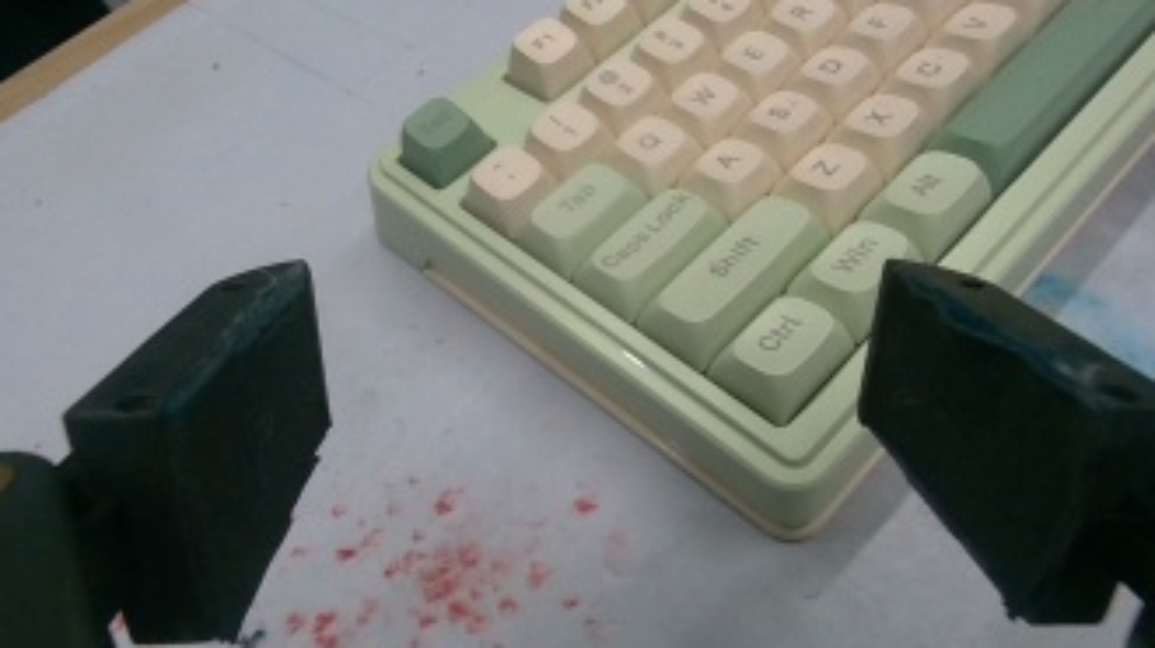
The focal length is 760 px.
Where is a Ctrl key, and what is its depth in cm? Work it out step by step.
Location: (789, 348)
Edges: (743, 397), (827, 313)
Apparent size = sqrt((827 - 743)^2 + (397 - 313)^2) = 119 px
Actual size: about 2.2 cm
Distance from the camera = focal length * actual size / apparent size = 760 * 2.2 / 119 = 14.1 cm
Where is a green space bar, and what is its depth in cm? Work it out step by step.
Location: (1034, 96)
Edges: (1056, 14), (1110, 69)
Apparent size = sqrt((1110 - 1056)^2 + (69 - 14)^2) = 77 px
Actual size: about 1.7 cm
Distance from the camera = focal length * actual size / apparent size = 760 * 1.7 / 77 = 16.8 cm
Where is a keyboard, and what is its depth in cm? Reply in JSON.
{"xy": [785, 110], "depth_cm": 17.3}
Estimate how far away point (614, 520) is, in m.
0.159
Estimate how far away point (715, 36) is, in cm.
19.3
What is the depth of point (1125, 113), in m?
0.161
